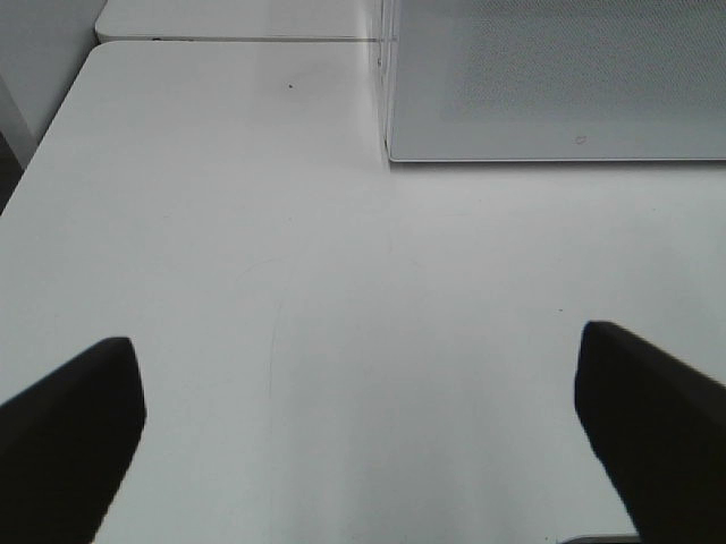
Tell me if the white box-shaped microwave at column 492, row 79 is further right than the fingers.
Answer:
Yes
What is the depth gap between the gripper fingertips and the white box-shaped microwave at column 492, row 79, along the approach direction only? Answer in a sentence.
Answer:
Along the gripper's pointing direction, the white box-shaped microwave at column 492, row 79 lies ahead of the fingertips by 38.2 centimetres.
